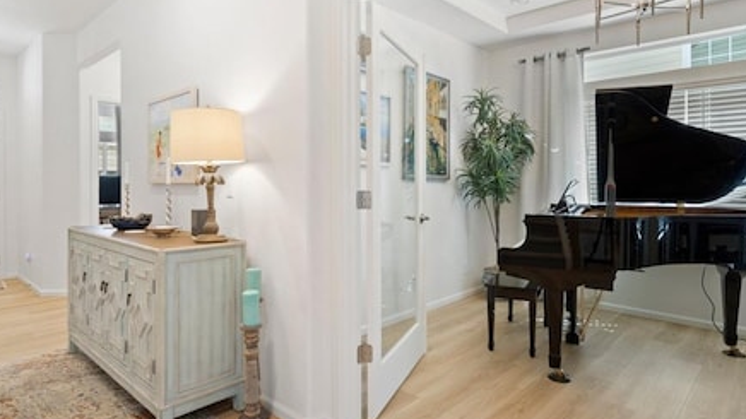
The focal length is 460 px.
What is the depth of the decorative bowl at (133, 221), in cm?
285.5
